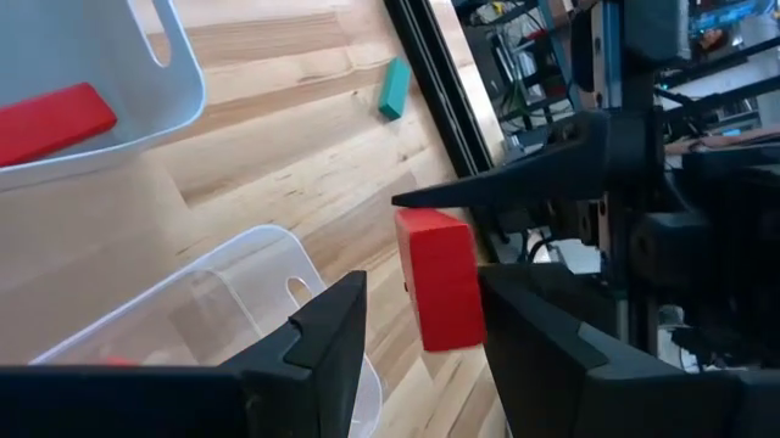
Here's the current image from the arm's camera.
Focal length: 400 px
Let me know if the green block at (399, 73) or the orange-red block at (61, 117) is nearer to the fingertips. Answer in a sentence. The hand is nearer to either the green block at (399, 73) or the orange-red block at (61, 117), and that one is the orange-red block.
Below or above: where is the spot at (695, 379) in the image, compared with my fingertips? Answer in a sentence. The spot at (695, 379) appears below the fingertips in the image.
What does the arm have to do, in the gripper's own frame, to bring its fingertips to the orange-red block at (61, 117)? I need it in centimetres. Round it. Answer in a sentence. In the end effector's own frame, reaching the orange-red block at (61, 117) takes a move of 18cm left, 4cm up and 11cm forward.
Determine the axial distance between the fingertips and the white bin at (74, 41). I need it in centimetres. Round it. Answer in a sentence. Projected onto the approach axis, the distance from the fingertips to the white bin at (74, 41) comes to 15cm.
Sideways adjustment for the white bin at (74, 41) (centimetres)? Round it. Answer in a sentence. The arm's lateral step to align the jaws with the white bin at (74, 41) is 19cm left.
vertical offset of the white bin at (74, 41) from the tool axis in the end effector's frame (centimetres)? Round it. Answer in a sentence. In the wrist camera image, the vertical offset of the white bin at (74, 41) from the gripper's pointing line is 8cm up.
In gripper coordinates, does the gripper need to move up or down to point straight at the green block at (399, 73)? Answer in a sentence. In gripper coordinates, the vertical direction toward the green block at (399, 73) is up.
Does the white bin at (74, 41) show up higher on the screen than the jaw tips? Yes.
